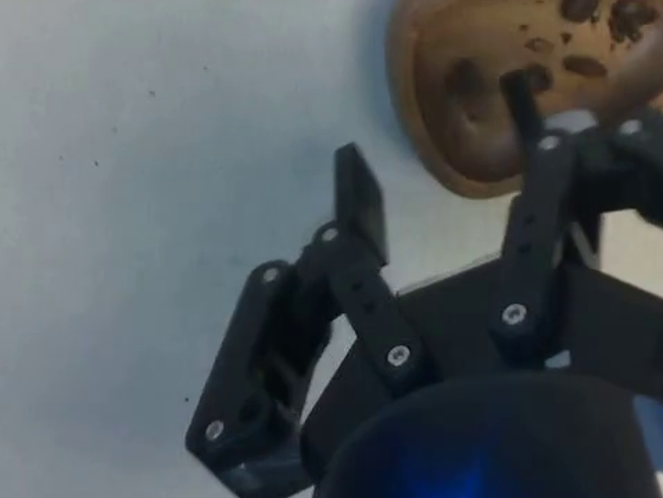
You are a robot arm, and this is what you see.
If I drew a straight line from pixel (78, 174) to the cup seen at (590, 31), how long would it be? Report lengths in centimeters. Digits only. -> 18.2
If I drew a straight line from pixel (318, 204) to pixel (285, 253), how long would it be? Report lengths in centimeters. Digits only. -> 2.6
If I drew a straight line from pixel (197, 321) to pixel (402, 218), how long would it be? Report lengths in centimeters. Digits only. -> 9.9
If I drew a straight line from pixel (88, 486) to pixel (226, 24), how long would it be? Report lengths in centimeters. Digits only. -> 25.6
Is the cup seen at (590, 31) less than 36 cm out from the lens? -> Yes.
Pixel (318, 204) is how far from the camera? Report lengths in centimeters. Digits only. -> 30.8
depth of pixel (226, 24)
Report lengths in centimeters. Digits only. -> 27.1
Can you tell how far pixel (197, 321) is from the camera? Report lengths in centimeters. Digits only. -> 34.8
